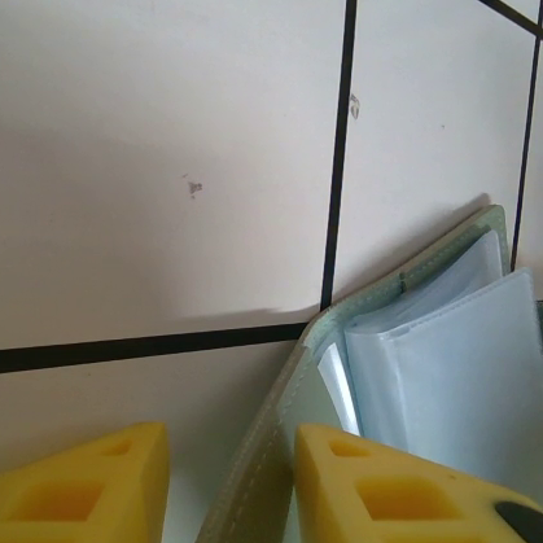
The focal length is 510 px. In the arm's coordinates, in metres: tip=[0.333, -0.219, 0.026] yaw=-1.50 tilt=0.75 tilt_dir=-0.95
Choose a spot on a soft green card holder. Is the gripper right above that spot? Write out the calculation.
Soft green card holder: pixel (250, 522)
Where the gripper would land: (232, 446)
Error right in the image ~ -0.006 m (as if seen from straight overhead; perspective puts the point's pixel right of the landing spot)
Error up in the image ~ -0.007 m
Image right, in the arm's axes = (cos(yaw), sin(yaw)) = (cos(-1.50), sin(-1.50)) = (0.071, -0.997)
Image up, in the arm's axes = (-sin(yaw), cos(yaw)) = (0.997, 0.071)
Move = error right * image right + error up * image up = -0.006 * (0.071, -0.997) + (-0.007) * (0.997, 0.071) = (-0.007, 0.005) m
New position = tip + move = (0.333, -0.219) + (-0.007, 0.005) = (0.326, -0.214) m
Length of the move = sqrt((-0.007)**2 + 0.005**2) = 0.009 m
Lined up (within 0.02 m)? 0.009 < 0.02, so yes
